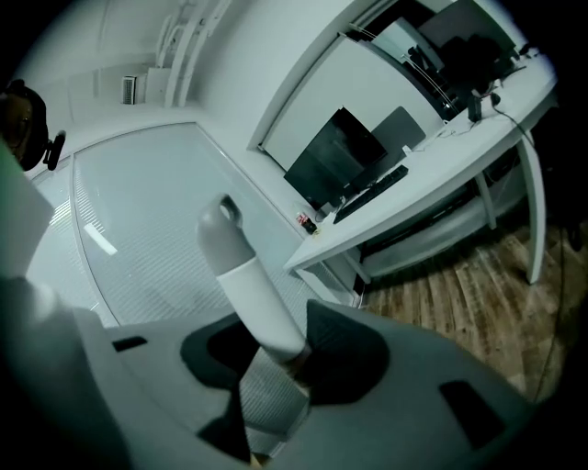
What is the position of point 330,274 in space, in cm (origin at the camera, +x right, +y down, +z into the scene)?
(33.8, 32.7, 108.6)

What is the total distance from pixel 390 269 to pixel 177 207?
1.624 metres

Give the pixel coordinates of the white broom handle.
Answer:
(247,276)

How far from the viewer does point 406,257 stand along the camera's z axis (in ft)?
3.091

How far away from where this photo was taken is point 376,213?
0.442 m

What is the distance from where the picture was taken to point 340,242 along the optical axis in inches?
21.24

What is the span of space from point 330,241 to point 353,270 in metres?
0.847

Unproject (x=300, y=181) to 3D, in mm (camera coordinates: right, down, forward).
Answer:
(86, -382, 964)

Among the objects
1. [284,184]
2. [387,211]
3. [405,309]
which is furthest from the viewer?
[284,184]

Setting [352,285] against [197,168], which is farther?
[352,285]

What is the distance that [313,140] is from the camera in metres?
0.756

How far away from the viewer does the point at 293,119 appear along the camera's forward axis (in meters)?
1.009

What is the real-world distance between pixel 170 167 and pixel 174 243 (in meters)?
0.569

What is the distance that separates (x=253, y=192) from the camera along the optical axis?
1048 mm

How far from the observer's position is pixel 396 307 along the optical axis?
74.6 centimetres

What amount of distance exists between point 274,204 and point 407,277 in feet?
3.952

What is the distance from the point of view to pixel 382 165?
71.6 cm

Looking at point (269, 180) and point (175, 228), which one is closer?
point (175, 228)
